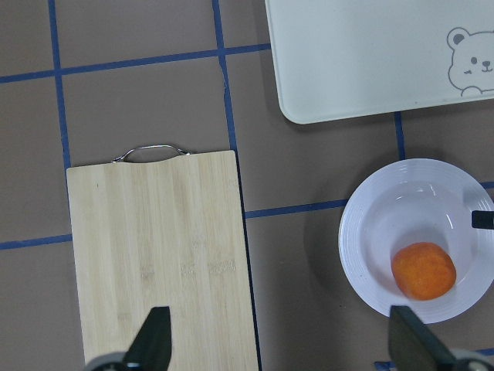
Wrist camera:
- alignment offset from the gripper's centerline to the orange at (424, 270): 20 cm right; 8 cm down
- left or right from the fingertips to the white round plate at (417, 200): right
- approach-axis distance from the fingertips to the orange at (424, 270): 28 cm
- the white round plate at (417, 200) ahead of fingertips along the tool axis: 35 cm
